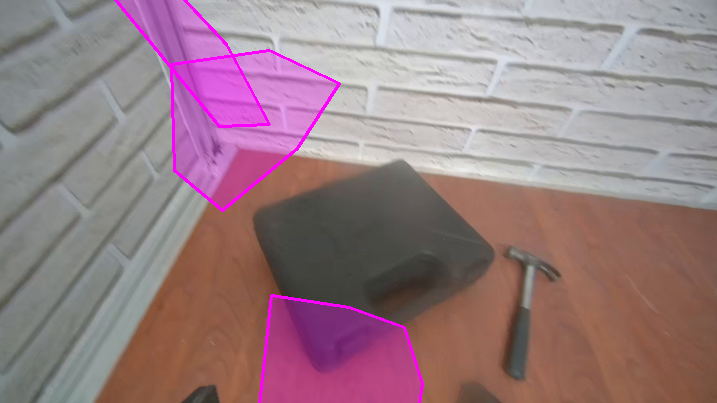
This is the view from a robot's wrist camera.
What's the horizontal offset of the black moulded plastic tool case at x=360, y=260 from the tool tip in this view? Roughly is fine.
20 mm right
